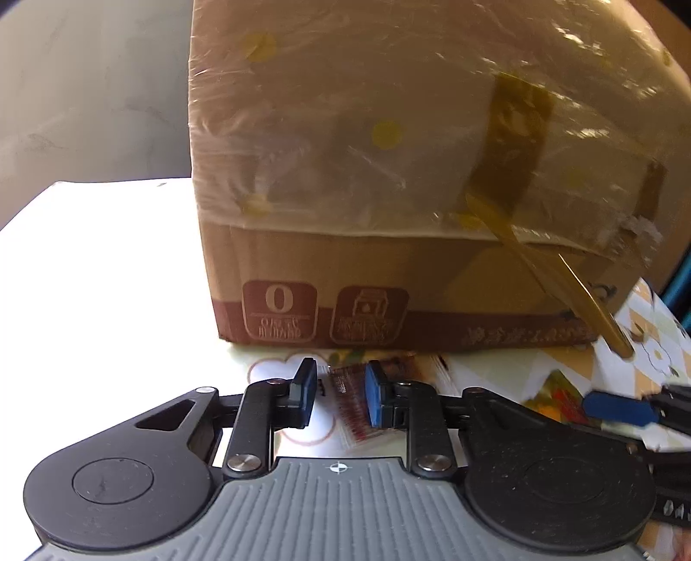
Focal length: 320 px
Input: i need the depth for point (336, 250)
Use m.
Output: 0.12 metres.
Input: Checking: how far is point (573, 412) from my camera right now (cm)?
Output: 17 centimetres.
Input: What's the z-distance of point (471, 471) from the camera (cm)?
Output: 6 centimetres.
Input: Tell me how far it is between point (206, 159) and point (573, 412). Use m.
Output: 0.25 metres.
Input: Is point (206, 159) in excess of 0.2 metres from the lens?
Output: Nope.
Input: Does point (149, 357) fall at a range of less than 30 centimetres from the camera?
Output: Yep.
